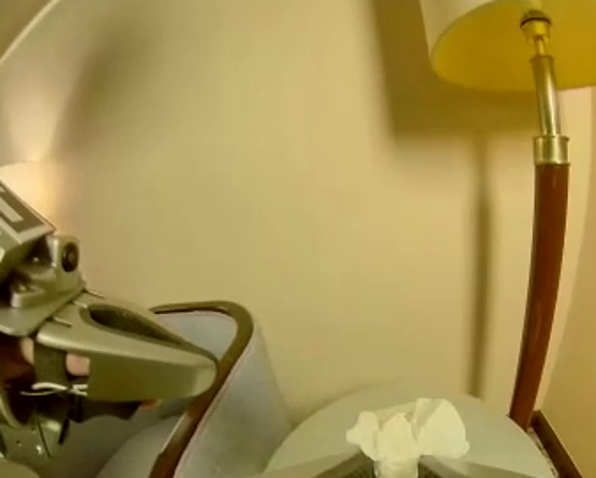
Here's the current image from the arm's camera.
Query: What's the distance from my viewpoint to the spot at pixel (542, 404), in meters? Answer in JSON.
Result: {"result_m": 0.608}
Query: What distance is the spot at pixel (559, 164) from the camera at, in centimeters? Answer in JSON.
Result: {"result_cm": 32.2}
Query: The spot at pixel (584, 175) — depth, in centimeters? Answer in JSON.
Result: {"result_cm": 50.4}
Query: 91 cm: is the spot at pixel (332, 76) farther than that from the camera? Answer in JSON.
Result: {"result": false}
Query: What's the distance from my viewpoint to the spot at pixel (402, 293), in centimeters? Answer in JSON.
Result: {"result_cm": 72.4}
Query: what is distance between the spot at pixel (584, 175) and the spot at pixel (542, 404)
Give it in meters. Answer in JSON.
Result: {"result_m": 0.907}
